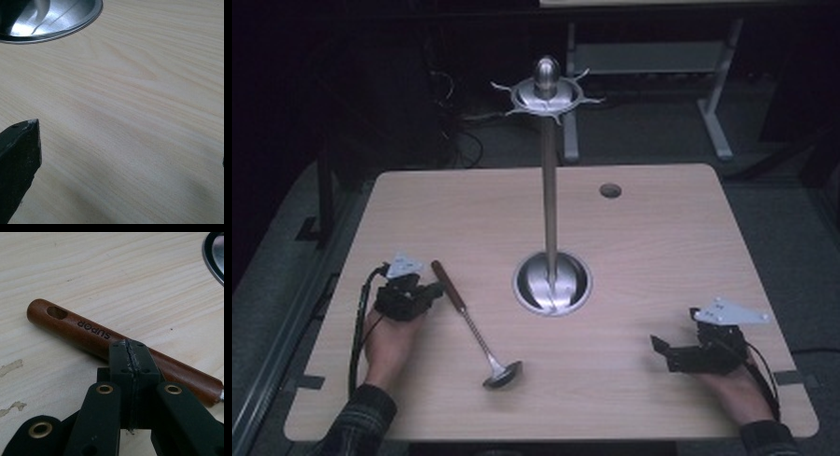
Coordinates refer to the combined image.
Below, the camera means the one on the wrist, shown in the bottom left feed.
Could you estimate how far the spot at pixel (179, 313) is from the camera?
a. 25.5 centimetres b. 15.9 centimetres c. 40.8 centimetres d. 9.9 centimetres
b
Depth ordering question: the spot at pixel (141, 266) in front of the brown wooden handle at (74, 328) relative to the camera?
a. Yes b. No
b
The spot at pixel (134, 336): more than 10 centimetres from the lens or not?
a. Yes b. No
a
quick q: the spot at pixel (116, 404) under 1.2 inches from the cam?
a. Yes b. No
b
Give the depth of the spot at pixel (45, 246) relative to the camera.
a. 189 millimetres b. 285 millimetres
a
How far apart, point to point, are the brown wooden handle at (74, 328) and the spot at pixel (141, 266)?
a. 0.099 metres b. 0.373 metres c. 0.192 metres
a
